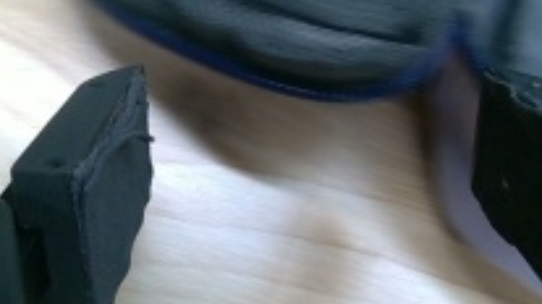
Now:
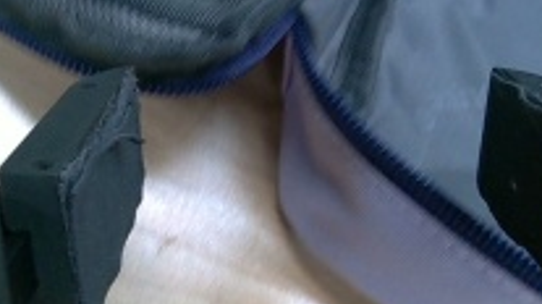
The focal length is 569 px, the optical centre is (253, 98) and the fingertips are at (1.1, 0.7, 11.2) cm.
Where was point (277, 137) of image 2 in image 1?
[428, 139]
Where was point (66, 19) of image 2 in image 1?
[238, 34]
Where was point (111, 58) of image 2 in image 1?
[291, 71]
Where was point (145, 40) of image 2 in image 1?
[323, 50]
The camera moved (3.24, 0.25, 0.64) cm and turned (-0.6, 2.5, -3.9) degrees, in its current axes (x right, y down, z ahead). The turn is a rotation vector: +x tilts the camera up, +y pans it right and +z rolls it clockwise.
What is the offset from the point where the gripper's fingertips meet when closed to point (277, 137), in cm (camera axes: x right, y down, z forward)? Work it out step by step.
In image 1: (428, 139)
Lens distortion: small
Corrected for the turn = (428, 139) rotated by (0.6, -2.5, 3.9) degrees = (398, 143)
Shift in x = 398 - 277 = 121 px
Pixels from centre = 398 - 253 = 145 px
Depth = (focal length · move right - pixels from centre · move ahead) / shift = (569 · 3.24 - 145 · 0.64) / 121 = (1843.56 - 92.8) / 121 = 1750.76 / 121 = 14.5 cm
Right of the camera = (x - centre x) · depth / focal length = (277 - 253) · 14.5 / 569 = 0.6 cm
Down from the camera = (y - centre y) · depth / focal length = (137 - 98) · 14.5 / 569 = 1.0 cm
From the fingertips = (right, down, depth) - fingertips = (0.6, 1.0, 14.5) - (1.1, 0.7, 11.2) = (-0.5, 0.3, 3.3) cm
Between the fingers? no
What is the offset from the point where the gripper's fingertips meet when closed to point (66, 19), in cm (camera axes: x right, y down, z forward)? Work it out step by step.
In image 1: (238, 34)
Lens distortion: small
Corrected for the turn = (238, 34) rotated by (0.6, -2.5, 3.9) degrees = (218, 26)
Shift in x = 218 - 66 = 152 px
Pixels from centre = 218 - 253 = -35 px
Depth = (focal length · move right - pixels from centre · move ahead) / shift = (569 · 3.24 - (-35) · 0.64) / 152 = (1843.56 - (-22.4)) / 152 = 1865.96 / 152 = 12.3 cm
Right of the camera = (x - centre x) · depth / focal length = (66 - 253) · 12.3 / 569 = -4.0 cm
Down from the camera = (y - centre y) · depth / focal length = (19 - 98) · 12.3 / 569 = -1.7 cm
From the fingertips = (right, down, depth) - fingertips = (-4.0, -1.7, 12.3) - (1.1, 0.7, 11.2) = (-5.1, -2.4, 1.1) cm
Between the fingers? no
